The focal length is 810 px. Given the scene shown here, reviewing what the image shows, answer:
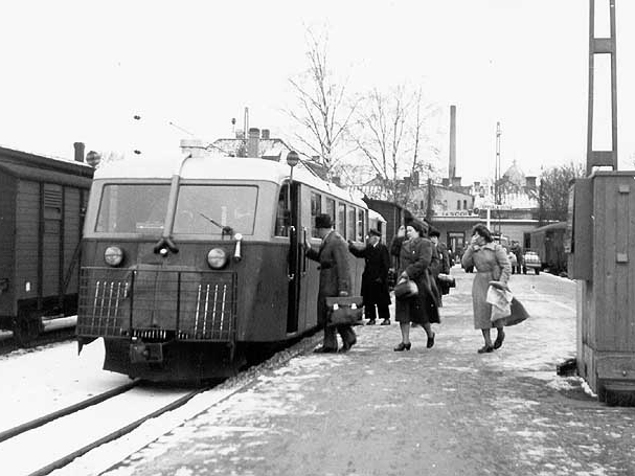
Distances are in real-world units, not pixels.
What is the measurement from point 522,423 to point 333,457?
1.86m

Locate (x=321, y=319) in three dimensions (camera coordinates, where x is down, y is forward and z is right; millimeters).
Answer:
(1117, 11109, 57)

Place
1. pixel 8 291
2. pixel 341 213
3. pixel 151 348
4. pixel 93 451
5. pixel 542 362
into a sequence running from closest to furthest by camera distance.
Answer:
1. pixel 93 451
2. pixel 151 348
3. pixel 542 362
4. pixel 8 291
5. pixel 341 213

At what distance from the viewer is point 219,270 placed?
8.69 meters

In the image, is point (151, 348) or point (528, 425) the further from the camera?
point (151, 348)

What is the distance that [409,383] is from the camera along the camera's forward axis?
8445 mm

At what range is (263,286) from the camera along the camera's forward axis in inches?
353

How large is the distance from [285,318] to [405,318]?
2.00m

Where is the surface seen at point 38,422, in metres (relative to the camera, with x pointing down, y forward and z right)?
(1.58, 6.95, -2.39)

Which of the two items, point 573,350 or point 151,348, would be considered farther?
point 573,350

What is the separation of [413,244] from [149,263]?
4.09 metres

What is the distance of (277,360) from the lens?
10.8 m

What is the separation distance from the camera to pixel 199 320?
849 cm

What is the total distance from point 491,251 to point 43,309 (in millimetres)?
7017

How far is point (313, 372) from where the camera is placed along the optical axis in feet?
30.0

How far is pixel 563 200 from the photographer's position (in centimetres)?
7823

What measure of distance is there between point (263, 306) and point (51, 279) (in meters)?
5.46

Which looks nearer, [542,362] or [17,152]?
[542,362]

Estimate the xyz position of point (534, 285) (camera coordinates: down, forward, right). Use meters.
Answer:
(1.93, 33.24, 8.87)

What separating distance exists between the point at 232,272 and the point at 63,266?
579 centimetres

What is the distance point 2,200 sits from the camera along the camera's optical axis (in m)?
12.0

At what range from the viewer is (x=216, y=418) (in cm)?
672

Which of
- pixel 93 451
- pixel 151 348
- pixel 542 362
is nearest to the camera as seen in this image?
pixel 93 451
